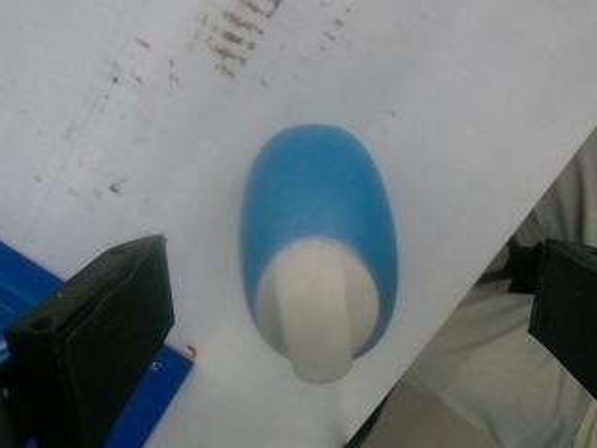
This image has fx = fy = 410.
The white cap is roughly 3.2 cm across.
